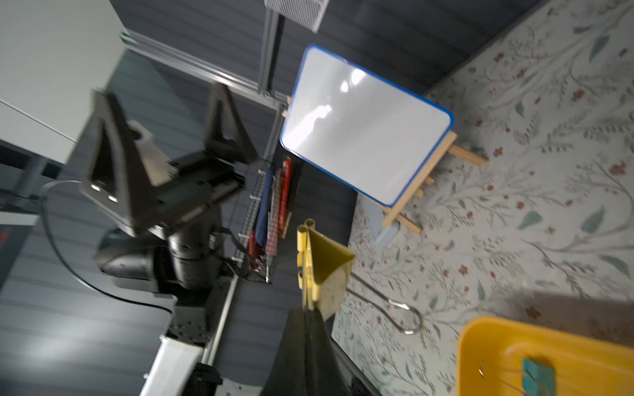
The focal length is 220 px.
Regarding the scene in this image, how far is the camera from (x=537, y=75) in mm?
357

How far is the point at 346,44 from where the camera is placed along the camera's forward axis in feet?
1.860

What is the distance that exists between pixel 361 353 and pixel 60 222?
888mm

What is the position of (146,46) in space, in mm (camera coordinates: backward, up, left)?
(-724, 449, 523)

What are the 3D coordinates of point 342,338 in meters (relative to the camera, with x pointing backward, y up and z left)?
(-0.713, -0.431, -0.112)

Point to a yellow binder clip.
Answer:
(326, 264)

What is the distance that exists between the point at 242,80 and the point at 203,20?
0.635 feet

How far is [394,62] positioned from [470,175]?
337mm

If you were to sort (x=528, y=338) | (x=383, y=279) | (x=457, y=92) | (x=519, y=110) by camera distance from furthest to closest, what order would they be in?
1. (x=383, y=279)
2. (x=457, y=92)
3. (x=519, y=110)
4. (x=528, y=338)

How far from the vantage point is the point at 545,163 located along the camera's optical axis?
1.039ft

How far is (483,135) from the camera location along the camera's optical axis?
0.423m

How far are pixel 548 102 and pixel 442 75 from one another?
0.987 feet

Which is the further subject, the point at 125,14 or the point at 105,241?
the point at 125,14

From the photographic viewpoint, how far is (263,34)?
591mm

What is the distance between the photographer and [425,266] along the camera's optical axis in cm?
47.2

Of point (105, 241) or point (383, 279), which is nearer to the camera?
point (105, 241)

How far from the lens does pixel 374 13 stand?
48.0 centimetres

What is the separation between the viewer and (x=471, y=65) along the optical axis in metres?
0.497
